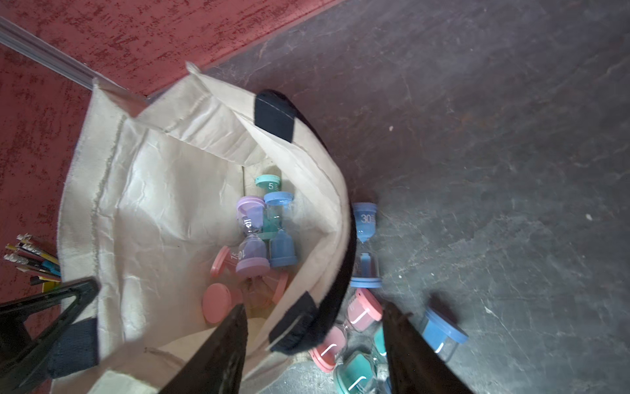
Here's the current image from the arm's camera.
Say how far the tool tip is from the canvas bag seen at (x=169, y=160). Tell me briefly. Something like 275 mm.
